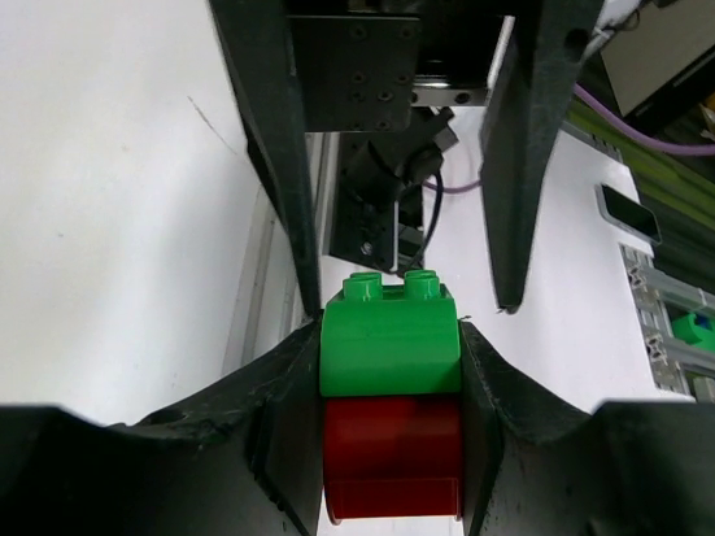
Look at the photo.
Query: Please report the distance between the lens and the green lego at x=387, y=338.
Result: 11.5 cm
Query: How far should the jaws open to grab the green lego at x=387, y=338?
Result: 3.1 cm
